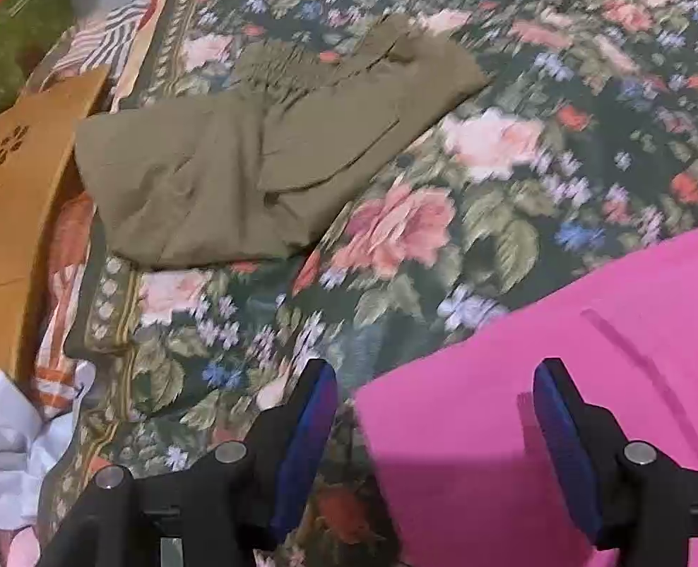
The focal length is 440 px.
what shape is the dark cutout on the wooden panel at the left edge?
Like a flower or petals
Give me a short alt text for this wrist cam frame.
A gripper reaches over a floral cloth with an olive garment and a bright pink piece of fabric lying on it.
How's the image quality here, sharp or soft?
It's a bit soft, with fine detail smeared, but the main items are still easy to make out.
Could you check if the floral bedspread near column 574, row 52 is closer to the camera than 10 centimetres?
no
Where along the depth axis is the spot at pixel column 687, row 243, counting from the camera?
17 centimetres
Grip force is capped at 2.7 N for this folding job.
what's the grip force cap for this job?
2.7 N
From the camera, how far is the spot at pixel column 332, row 132?
32 centimetres
